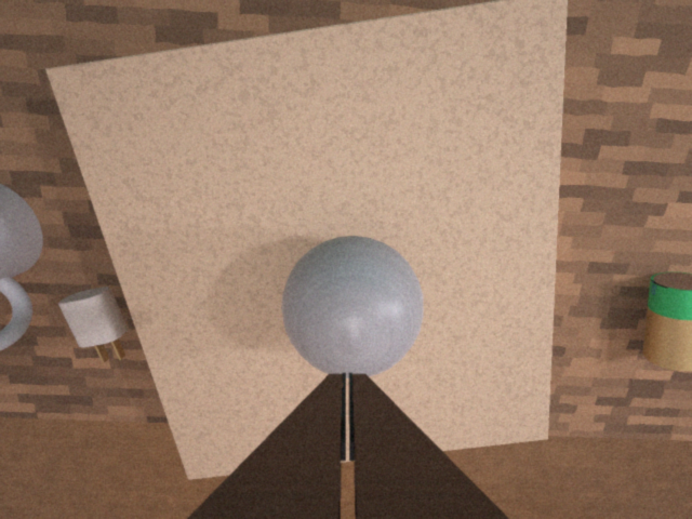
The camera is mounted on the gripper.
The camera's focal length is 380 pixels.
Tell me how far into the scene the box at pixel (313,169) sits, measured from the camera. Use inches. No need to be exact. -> 8in
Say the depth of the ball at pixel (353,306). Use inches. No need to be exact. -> 6in
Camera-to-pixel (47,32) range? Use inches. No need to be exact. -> 9in
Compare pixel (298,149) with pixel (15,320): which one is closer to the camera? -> Pixel (298,149)
